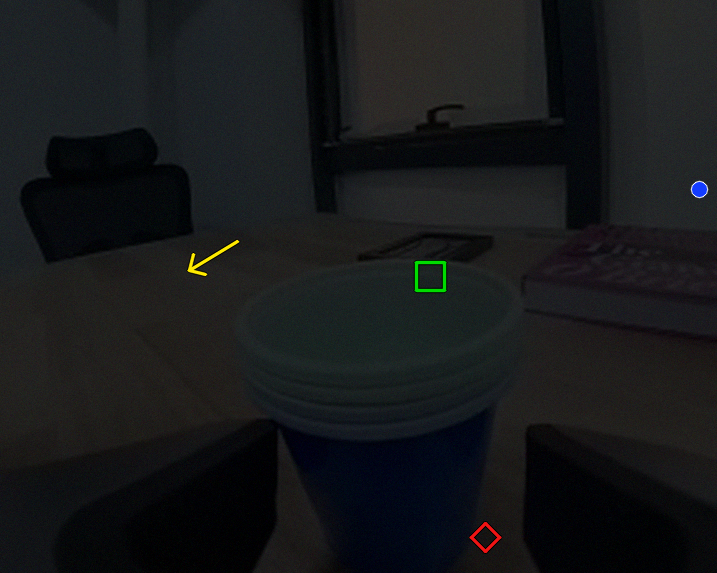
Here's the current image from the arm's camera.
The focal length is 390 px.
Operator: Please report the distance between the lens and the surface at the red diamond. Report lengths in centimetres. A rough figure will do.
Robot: 12 centimeters
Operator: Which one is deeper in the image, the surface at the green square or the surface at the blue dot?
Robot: The surface at the blue dot
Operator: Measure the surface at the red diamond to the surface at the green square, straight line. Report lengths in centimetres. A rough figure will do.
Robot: 9 centimeters
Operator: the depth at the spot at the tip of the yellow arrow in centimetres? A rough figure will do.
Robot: 53 centimeters
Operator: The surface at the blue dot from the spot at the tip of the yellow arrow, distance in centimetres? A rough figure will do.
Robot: 95 centimeters
